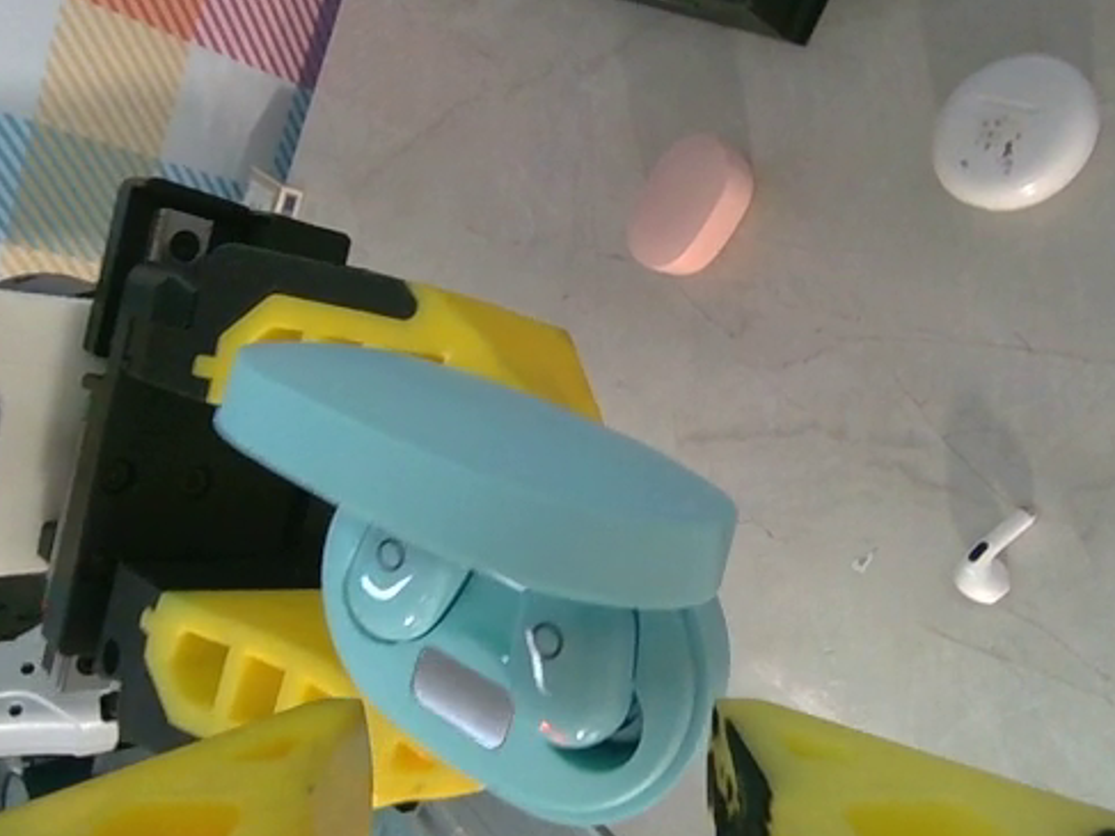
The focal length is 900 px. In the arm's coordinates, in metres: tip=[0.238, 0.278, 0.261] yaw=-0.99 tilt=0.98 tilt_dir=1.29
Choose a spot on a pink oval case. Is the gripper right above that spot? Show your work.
Pink oval case: at (692, 202)
Spot straight below the gripper: (616, 732)
Gap right in the image: about -0.122 m, ignoring height (the point only appears right of the landing spot because of the viewpoint)
Gap up in the image: about 0.175 m
Image right, in the arm's axes = (cos(yaw), sin(yaw)) = (cos(-0.99), sin(-0.99)) = (0.549, -0.836)
Image up, in the arm's axes = (-sin(yaw), cos(yaw)) = (0.836, 0.549)
Move = gap right * image right + gap up * image up = -0.122 * (0.549, -0.836) + 0.175 * (0.836, 0.549) = (0.079, 0.198) m
Target = tip + move = (0.238, 0.278) + (0.079, 0.198) = (0.317, 0.476) m
Length of the move = sqrt(0.079^2 + 0.198^2) = 0.213 m
Lined up (within 0.02 m)? 0.213 >= 0.02, so no
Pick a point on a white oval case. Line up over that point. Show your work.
White oval case: at (1015, 129)
Spot straight below the gripper: (616, 732)
Gap right in the image: about -0.001 m
Gap up in the image: about 0.160 m
Image right, in the arm's axes = (cos(yaw), sin(yaw)) = (cos(-0.99), sin(-0.99)) = (0.549, -0.836)
Image up, in the arm's axes = (-sin(yaw), cos(yaw)) = (0.836, 0.549)
Move = gap right * image right + gap up * image up = -0.001 * (0.549, -0.836) + 0.160 * (0.836, 0.549) = (0.133, 0.089) m
Target = tip + move = (0.238, 0.278) + (0.133, 0.089) = (0.371, 0.367) m
Length of the move = sqrt(0.133^2 + 0.089^2) = 0.160 m
Already lined up (within 0.02 m)? 0.160 >= 0.02, so no
